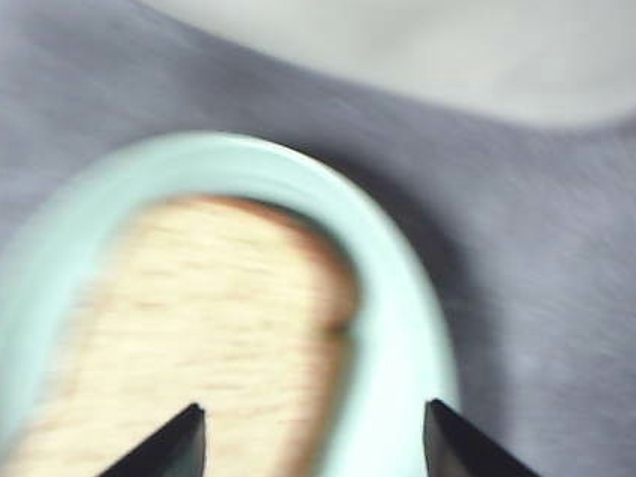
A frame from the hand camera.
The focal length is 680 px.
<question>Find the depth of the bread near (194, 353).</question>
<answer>23.8 cm</answer>
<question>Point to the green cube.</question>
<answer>Not found</answer>
